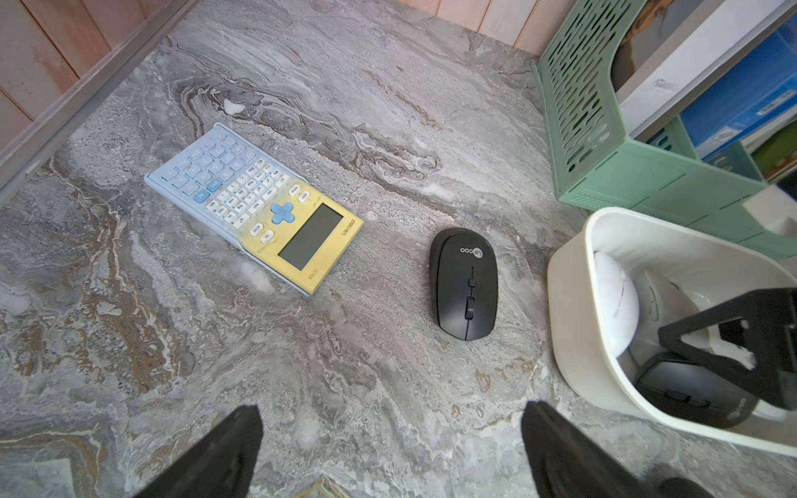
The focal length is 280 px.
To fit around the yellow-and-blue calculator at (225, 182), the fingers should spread 7.9 centimeters.
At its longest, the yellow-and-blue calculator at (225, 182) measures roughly 15.9 centimeters.
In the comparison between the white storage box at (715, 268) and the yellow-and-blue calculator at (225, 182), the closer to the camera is the yellow-and-blue calculator.
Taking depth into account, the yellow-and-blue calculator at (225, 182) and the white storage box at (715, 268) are 47.4 centimeters apart.
